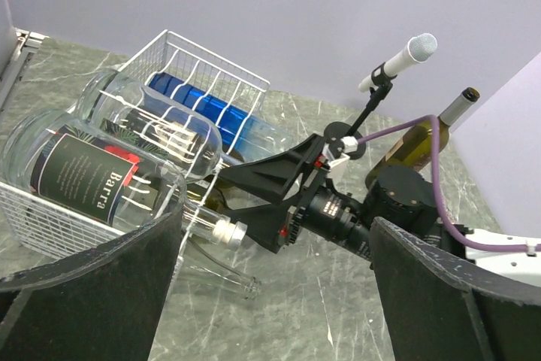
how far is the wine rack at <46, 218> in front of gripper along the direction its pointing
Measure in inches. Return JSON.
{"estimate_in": 3.9}
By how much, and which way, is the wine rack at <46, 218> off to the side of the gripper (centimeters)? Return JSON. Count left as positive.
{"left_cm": 24.8}
